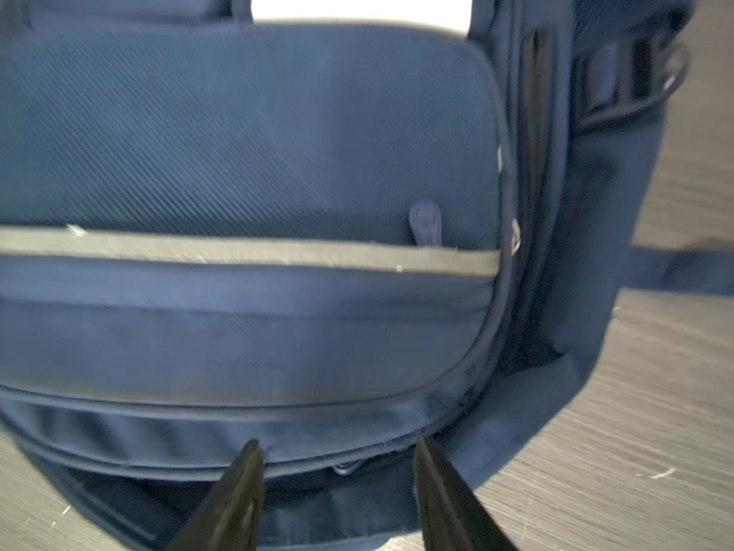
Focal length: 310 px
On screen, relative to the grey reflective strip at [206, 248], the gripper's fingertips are lower.
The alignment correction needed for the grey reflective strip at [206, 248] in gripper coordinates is 5.4 centimeters to the left and 4.5 centimeters up.
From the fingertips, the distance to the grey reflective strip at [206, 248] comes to 8.3 centimeters.
